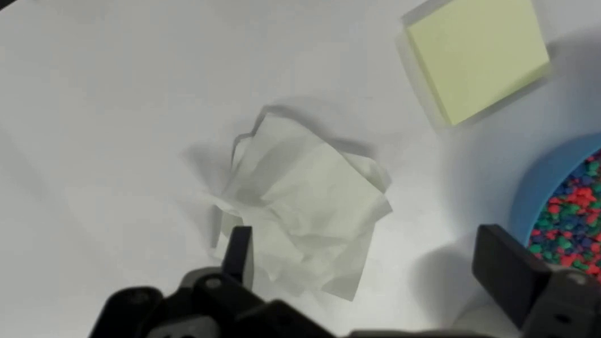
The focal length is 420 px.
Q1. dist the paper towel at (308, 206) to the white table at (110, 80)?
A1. I'd say 0.173 m.

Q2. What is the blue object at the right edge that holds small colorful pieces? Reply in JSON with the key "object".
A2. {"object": "round container"}

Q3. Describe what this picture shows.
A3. A black gripper is over a white surface with crumpled white paper, a pad of yellow sticky notes, and a blue container of small red, green and blue pieces.

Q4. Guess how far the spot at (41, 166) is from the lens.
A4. The spot at (41, 166) sits about 0.308 m away.

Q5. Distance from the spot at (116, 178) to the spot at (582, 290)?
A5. My estimate is 0.299 m.

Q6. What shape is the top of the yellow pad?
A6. Roughly square

